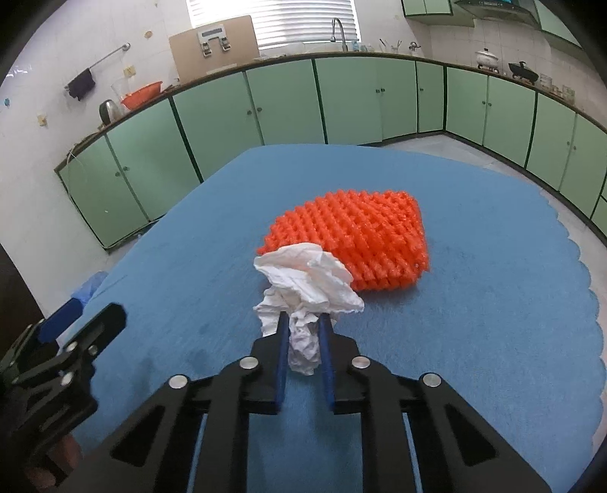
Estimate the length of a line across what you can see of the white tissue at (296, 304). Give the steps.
Actual size ≈ 5.9 cm
Edge pixels: (262, 334), (343, 265)
Size in the image = sqrt((343 - 262)^2 + (334 - 265)^2) = 106 px
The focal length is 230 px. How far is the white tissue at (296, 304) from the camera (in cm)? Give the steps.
Depth = focal length * actual size / size in the image = 230 * 5.9 / 106 = 12.8 cm
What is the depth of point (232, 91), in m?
1.014
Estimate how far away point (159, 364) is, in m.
0.143
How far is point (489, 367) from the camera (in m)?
0.101
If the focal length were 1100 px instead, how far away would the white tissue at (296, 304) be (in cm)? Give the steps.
Depth = focal length * actual size / size in the image = 1100 * 5.9 / 106 = 61.2 cm
